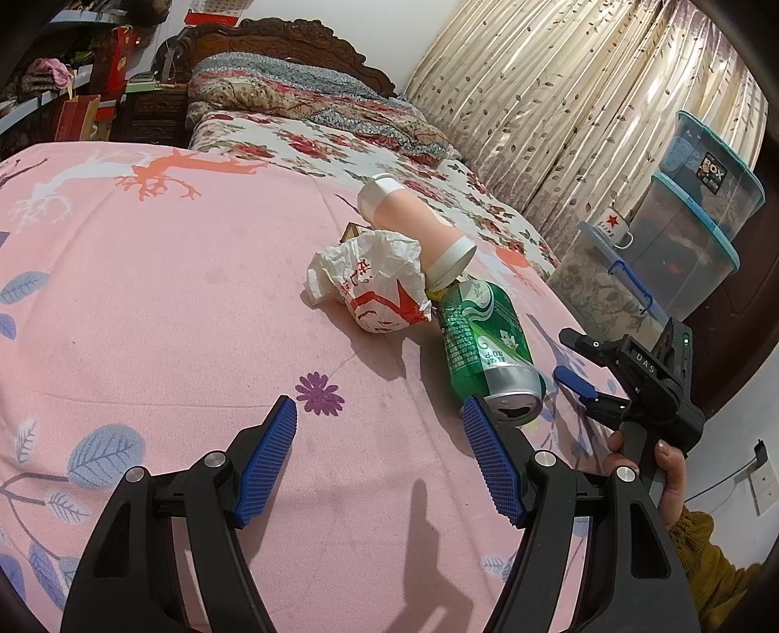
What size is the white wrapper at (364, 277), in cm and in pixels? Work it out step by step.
True size ~ 6.4 cm
Edge pixels: (357, 237), (374, 332)
Apparent size = sqrt((374 - 357)**2 + (332 - 237)**2) = 97 px
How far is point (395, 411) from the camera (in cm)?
16.9
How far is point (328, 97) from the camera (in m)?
1.273
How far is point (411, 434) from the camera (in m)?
0.162
